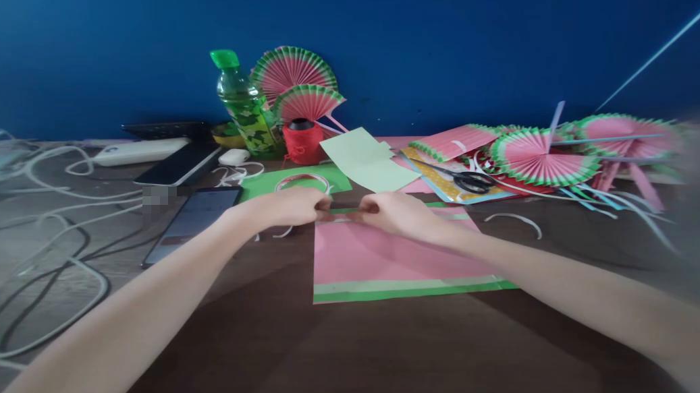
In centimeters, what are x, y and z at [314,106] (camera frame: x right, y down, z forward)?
(-6.2, -20.5, 36.0)

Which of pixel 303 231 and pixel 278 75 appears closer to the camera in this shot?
pixel 303 231

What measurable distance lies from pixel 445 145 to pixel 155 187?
48.0cm

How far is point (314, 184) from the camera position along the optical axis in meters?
0.352

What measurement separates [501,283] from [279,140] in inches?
16.54

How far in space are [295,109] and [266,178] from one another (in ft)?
0.552

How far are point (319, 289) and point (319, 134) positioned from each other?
0.969ft

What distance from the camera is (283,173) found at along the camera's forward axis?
1.233 feet

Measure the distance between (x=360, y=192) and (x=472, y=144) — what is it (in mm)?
234

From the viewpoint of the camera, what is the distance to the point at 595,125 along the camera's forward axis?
0.374 m

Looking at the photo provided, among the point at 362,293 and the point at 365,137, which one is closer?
the point at 362,293

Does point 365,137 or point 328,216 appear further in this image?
point 365,137

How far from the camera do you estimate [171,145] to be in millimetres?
399

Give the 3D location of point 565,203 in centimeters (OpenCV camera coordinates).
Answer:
(31.1, 1.3, 31.3)

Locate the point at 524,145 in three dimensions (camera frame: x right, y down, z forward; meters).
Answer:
(0.292, -0.115, 0.356)

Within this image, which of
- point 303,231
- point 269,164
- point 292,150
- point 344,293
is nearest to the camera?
point 344,293

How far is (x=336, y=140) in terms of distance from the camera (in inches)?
14.82

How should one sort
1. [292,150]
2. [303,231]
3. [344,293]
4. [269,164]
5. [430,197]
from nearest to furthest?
1. [344,293]
2. [303,231]
3. [430,197]
4. [292,150]
5. [269,164]

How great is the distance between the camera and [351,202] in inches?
12.60

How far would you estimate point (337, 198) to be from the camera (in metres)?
0.332

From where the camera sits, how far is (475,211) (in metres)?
0.302

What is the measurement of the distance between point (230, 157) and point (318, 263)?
0.984 ft

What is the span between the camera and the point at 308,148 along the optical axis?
356mm
